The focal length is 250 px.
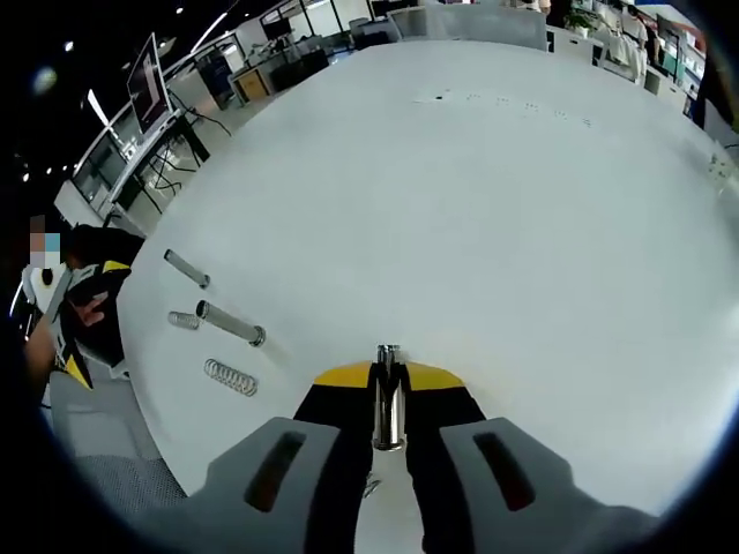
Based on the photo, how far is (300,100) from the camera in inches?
18.88

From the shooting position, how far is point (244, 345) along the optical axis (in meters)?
0.162

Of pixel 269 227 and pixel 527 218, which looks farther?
pixel 269 227

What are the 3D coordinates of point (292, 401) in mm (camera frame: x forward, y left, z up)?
(132, 56, -86)

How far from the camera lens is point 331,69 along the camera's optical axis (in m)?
0.620

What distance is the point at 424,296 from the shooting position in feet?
0.497

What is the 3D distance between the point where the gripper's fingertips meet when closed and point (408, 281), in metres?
0.064

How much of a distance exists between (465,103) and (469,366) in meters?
0.363

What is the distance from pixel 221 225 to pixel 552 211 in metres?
0.361

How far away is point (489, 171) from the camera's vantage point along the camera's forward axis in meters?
0.201

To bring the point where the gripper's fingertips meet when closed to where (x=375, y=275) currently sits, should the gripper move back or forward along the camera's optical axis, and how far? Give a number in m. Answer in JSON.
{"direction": "forward", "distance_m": 0.043}

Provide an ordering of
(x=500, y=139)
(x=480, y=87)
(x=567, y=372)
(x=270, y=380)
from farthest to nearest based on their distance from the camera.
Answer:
(x=480, y=87) → (x=500, y=139) → (x=270, y=380) → (x=567, y=372)

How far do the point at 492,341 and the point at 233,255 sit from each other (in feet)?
0.800

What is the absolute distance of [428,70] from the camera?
45.2 centimetres

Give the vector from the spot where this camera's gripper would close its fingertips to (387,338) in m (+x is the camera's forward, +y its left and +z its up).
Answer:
(0.016, 0.000, 0.018)

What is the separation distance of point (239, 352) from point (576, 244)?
0.271 m

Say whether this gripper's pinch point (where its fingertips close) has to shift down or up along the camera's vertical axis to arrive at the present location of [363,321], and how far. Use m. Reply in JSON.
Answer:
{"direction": "up", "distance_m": 0.027}

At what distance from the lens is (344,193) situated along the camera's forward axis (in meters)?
0.228

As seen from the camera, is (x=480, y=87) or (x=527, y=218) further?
(x=480, y=87)

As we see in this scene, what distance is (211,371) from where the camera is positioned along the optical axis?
0.155m

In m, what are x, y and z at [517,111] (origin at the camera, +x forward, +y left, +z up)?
(0.264, -0.202, 0.227)

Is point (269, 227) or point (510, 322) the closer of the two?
point (510, 322)

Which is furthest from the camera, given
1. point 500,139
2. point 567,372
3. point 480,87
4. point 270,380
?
point 480,87

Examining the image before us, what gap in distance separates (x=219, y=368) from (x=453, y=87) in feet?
1.750

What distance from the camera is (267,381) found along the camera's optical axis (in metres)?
0.142

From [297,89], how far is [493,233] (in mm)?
727

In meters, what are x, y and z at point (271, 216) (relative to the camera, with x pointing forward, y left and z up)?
(0.240, 0.115, 0.053)
